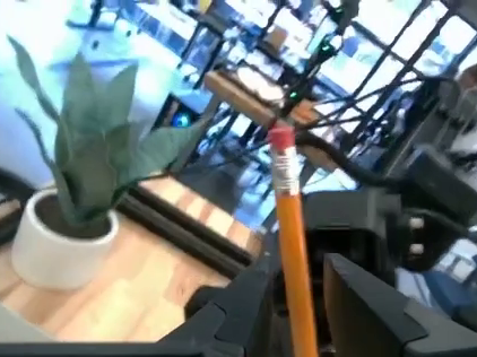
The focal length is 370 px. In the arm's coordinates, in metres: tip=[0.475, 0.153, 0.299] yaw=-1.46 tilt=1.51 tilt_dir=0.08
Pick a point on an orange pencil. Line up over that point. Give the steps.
Orange pencil: at (292, 260)
Going straight down, the gripper lands at: (296, 271)
Offset right in the image ≈ -0.002 m
Offset up in the image ≈ 0.004 m
Image right, in the arm's axes = (cos(yaw), sin(yaw)) = (cos(-1.46), sin(-1.46)) = (0.111, -0.994)
Image up, in the arm's axes = (-sin(yaw), cos(yaw)) = (0.994, 0.111)
Move = offset right × image right + offset up × image up = -0.002 × (0.111, -0.994) + 0.004 × (0.994, 0.111) = (0.004, 0.002) m
Goal = tip + move = (0.475, 0.153) + (0.004, 0.002) = (0.479, 0.155) m
Distance to move = √(0.004² + 0.002²) = 0.004 m
Already lined up (within 0.02 m)? 0.004 < 0.02, so yes
